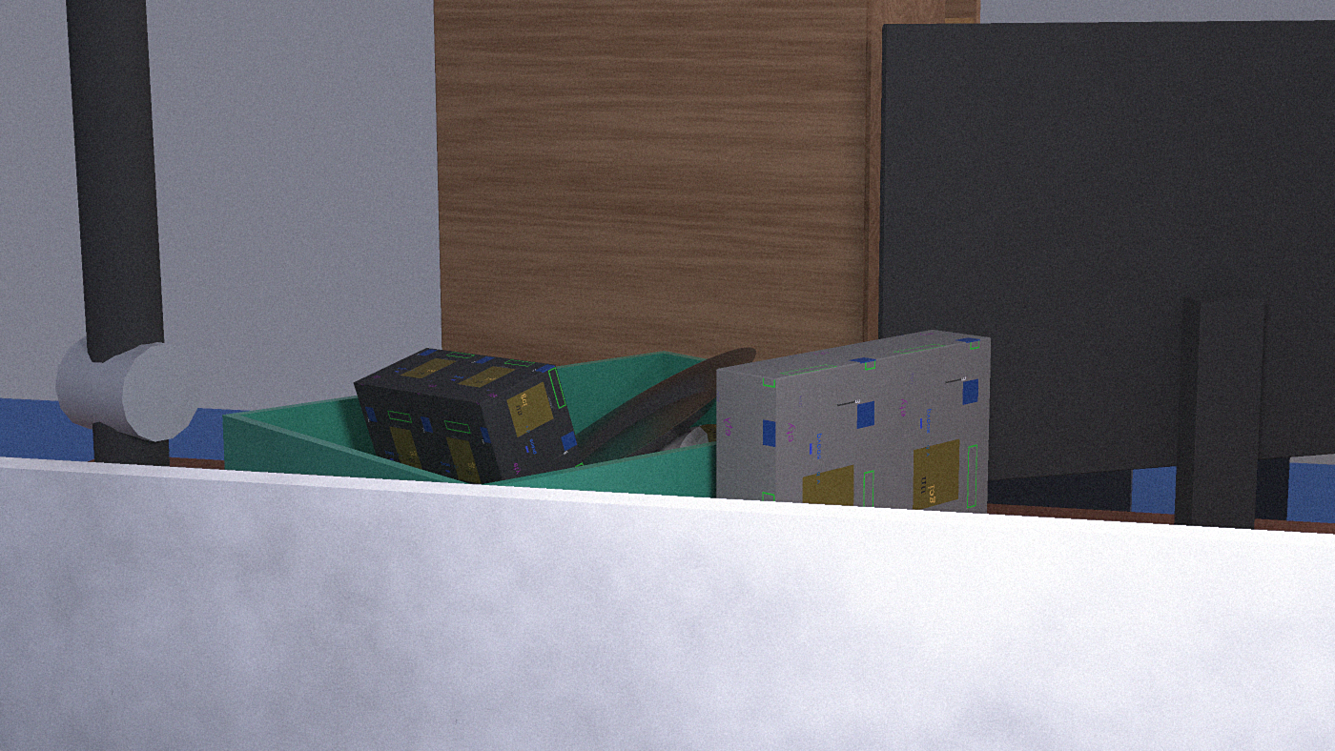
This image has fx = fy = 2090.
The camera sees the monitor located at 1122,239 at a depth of 5.1 feet.
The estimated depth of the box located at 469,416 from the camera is 4.4 feet.
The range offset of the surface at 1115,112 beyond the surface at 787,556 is 2.2 feet.
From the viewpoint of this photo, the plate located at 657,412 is 5.1 feet away.
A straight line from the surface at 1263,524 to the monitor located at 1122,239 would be 1.9 feet long.
